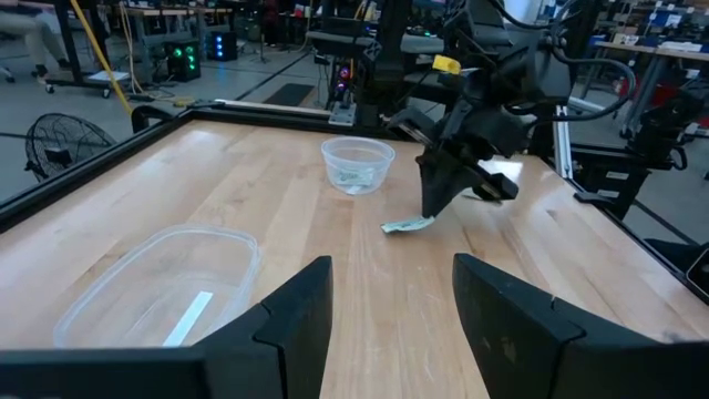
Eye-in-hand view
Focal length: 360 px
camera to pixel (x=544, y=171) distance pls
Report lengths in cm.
67.3cm

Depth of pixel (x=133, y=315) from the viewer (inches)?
11.4in

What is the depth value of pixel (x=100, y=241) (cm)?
36.7cm

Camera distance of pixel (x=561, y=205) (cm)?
54.8cm

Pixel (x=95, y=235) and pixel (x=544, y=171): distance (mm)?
702mm

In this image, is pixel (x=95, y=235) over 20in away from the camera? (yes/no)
no

